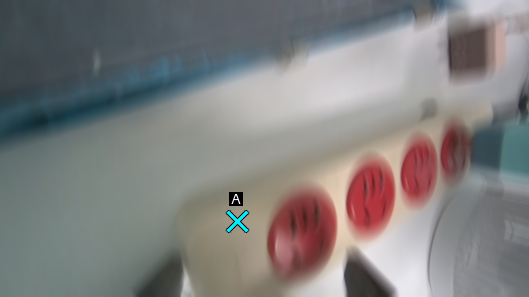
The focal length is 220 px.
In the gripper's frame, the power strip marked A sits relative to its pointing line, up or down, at 1 inch up.
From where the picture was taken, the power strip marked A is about 3 inches away.
